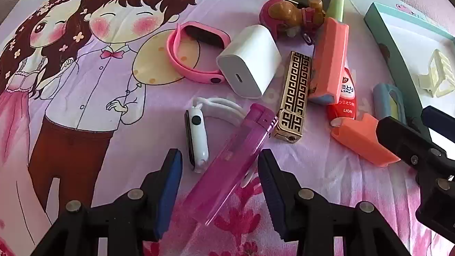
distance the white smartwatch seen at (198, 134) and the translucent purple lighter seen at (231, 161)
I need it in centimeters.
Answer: 2.5cm.
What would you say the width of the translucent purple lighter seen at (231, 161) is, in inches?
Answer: 0.7in.
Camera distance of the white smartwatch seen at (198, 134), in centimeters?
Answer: 12.0cm.
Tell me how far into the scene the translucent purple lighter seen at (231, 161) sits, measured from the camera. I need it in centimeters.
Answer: 11.0cm.
